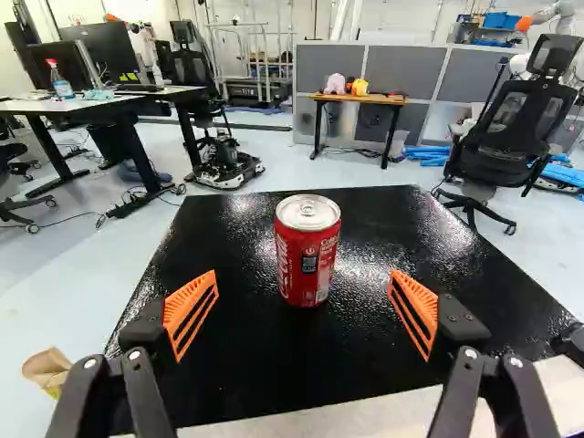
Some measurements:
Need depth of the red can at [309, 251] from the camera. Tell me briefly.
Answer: Depth: 0.18 meters.
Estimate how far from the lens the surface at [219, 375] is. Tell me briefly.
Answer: Approximately 0.18 meters.
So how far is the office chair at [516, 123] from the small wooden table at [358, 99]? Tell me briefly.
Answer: About 1.36 meters, straight-line.
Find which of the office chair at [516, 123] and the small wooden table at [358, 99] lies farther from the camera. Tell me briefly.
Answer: The small wooden table.
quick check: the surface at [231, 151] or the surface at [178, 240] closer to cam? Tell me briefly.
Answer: The surface at [178, 240], it seems.
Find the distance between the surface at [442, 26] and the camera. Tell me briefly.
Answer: 5.43 meters.
